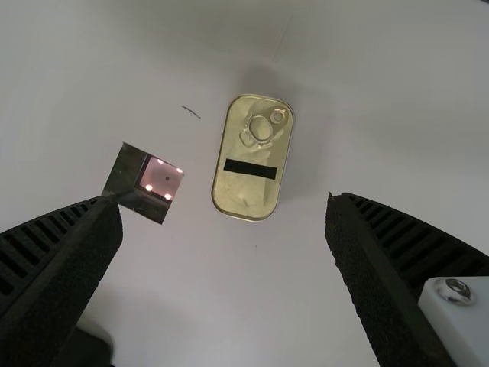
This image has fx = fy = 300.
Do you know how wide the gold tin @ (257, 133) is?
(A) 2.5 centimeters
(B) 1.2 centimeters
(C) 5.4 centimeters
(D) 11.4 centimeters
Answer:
C
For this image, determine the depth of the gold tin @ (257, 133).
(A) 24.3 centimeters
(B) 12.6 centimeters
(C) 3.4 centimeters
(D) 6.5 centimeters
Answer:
A
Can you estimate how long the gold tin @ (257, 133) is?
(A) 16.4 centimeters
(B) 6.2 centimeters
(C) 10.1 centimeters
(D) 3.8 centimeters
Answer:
C
